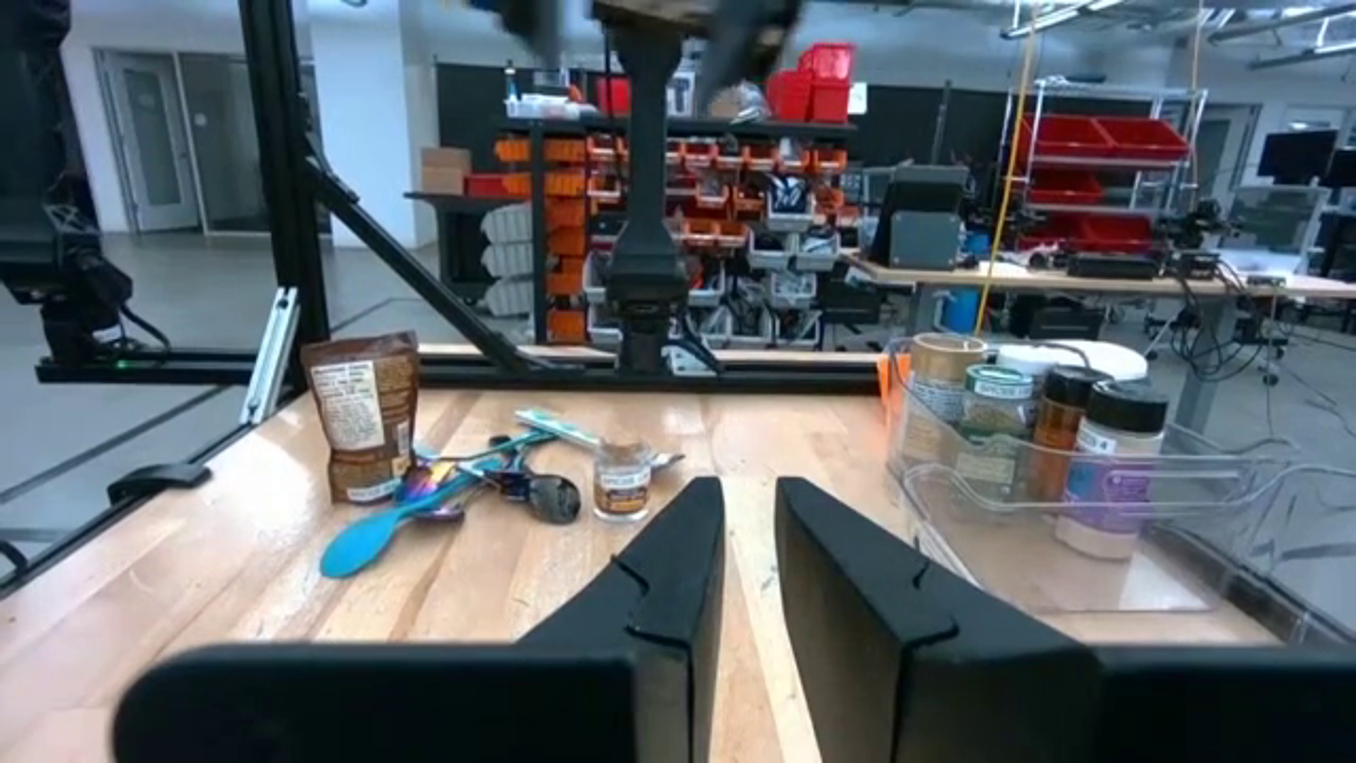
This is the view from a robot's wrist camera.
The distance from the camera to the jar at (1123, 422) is 42.3 cm.
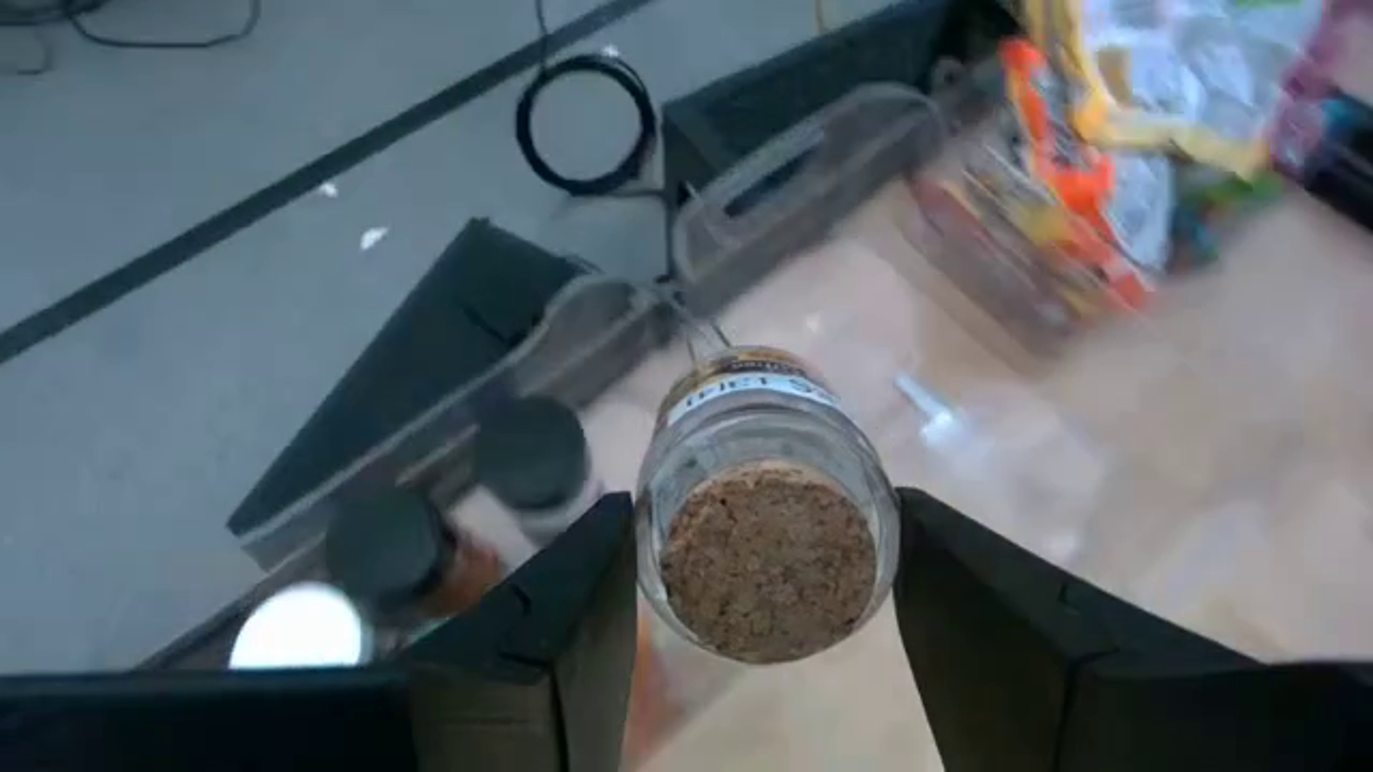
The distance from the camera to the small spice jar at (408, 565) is 25.6 cm.
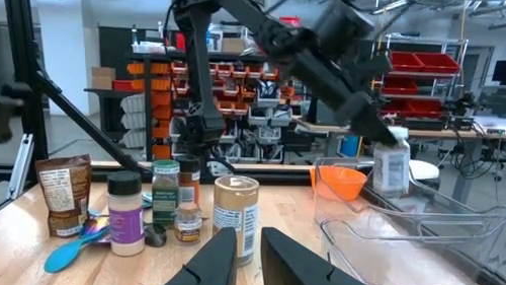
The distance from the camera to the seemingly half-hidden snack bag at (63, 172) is 46.5 cm.
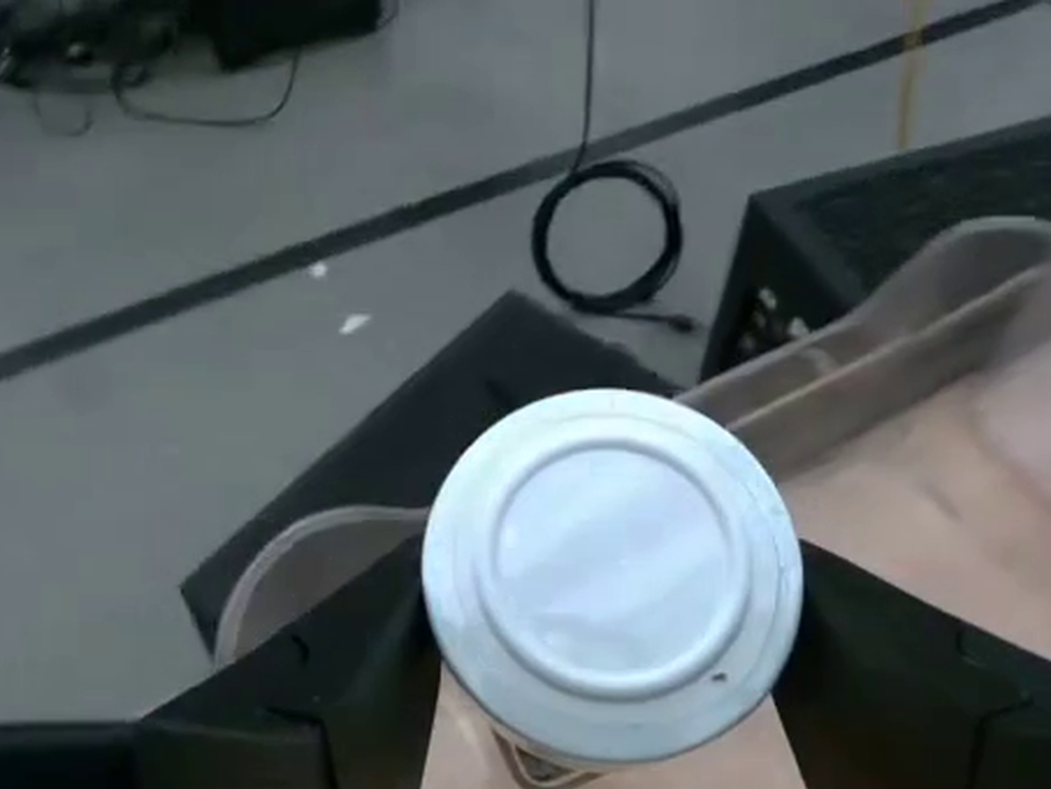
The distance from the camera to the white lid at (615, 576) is 9.0 cm.
